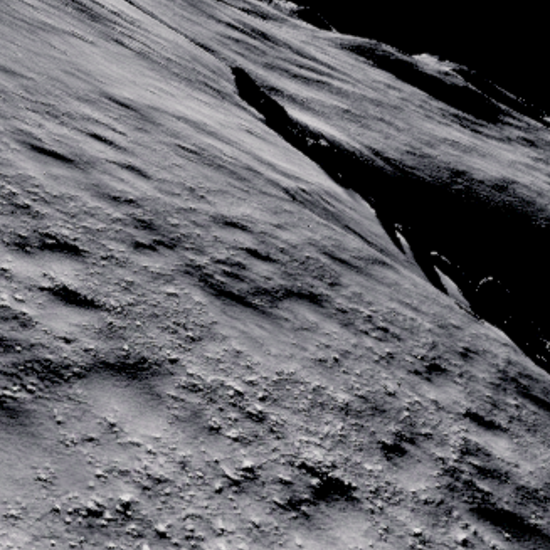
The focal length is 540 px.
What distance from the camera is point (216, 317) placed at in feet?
22.2

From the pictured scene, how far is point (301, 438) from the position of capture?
18.2 ft

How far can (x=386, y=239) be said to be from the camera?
1664 cm

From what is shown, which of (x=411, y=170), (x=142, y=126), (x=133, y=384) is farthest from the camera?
(x=411, y=170)

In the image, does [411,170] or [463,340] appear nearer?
[463,340]

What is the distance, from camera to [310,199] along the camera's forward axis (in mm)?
14708

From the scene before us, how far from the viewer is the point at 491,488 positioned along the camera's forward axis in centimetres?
656

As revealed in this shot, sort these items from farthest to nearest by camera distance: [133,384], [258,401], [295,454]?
[258,401] → [295,454] → [133,384]

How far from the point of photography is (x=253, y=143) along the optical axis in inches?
670

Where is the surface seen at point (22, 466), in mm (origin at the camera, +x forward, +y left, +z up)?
(3540, 1824, -1390)

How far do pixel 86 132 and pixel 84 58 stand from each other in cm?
664

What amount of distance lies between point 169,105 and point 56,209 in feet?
31.1

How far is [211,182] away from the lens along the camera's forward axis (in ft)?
37.3

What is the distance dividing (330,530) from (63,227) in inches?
189

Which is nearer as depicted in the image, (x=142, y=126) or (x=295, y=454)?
(x=295, y=454)

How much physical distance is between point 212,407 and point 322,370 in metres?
2.08

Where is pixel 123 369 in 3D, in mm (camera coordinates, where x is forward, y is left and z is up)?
(5011, 1482, -921)

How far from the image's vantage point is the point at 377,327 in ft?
29.6

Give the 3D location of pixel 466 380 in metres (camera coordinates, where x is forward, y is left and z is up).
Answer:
(8.91, -2.88, -1.69)

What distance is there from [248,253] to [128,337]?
12.7 ft

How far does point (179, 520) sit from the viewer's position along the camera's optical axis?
3.88m

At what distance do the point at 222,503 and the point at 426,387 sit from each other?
14.8ft

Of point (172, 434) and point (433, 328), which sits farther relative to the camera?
point (433, 328)
